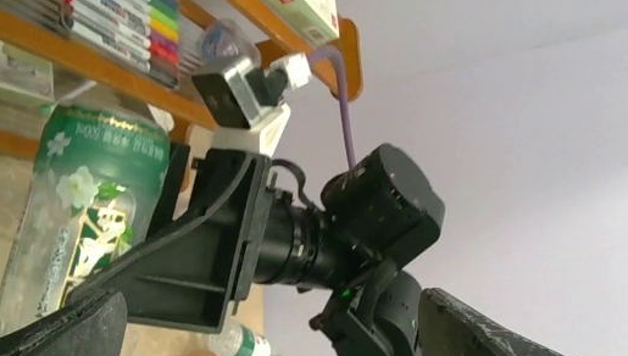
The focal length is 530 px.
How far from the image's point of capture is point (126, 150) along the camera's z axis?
0.256 metres

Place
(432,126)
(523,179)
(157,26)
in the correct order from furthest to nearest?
(432,126) > (523,179) > (157,26)

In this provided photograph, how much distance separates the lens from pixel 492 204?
89.8 cm

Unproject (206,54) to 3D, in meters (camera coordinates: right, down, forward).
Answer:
(-0.123, -0.141, 0.605)

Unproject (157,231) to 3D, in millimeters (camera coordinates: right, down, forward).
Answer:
(-86, 29, 285)

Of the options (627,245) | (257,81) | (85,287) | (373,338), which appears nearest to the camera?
(85,287)

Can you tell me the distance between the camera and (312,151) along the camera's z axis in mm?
1059

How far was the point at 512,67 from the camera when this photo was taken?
929 millimetres

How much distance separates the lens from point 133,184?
0.260 meters

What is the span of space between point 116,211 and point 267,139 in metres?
0.102

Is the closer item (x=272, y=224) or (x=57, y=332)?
(x=57, y=332)

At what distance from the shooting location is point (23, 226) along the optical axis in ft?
0.824

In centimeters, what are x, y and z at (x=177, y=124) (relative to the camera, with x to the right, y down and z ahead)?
(-19.7, -7.5, 75.4)

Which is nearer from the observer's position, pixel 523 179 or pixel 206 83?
pixel 206 83

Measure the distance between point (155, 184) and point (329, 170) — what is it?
2.517 feet

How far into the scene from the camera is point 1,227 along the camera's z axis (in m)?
0.520

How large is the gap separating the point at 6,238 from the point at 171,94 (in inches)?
8.83

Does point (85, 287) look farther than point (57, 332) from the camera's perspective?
Yes

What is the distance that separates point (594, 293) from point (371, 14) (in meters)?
0.547

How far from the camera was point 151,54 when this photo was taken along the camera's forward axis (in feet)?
1.701

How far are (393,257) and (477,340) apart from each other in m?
0.253

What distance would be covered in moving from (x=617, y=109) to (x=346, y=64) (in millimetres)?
481

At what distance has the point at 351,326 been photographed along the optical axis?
346 mm
